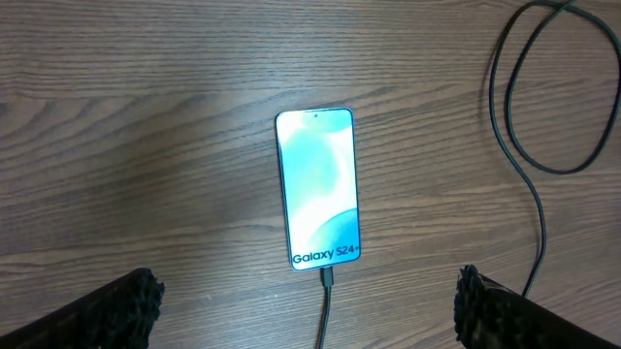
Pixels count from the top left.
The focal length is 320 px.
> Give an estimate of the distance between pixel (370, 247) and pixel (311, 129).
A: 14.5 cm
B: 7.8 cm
A: 14.5 cm
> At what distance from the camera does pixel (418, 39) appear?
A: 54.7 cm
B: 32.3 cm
B: 32.3 cm
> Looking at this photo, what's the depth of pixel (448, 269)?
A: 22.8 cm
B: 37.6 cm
B: 37.6 cm
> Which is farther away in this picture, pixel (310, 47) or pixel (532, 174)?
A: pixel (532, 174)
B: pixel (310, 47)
A: pixel (532, 174)
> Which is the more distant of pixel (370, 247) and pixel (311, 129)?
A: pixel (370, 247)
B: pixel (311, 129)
A: pixel (370, 247)
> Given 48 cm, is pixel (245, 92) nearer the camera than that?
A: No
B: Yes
B: Yes
